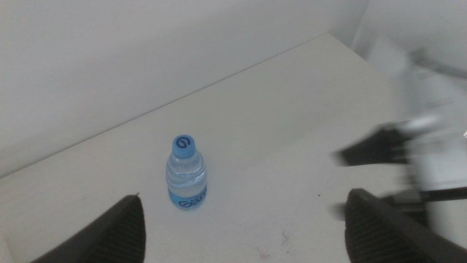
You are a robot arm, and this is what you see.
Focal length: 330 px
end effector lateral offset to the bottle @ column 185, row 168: 7.2 cm left
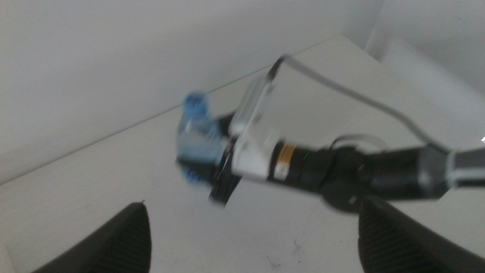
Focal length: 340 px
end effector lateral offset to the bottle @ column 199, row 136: 6.0 cm left
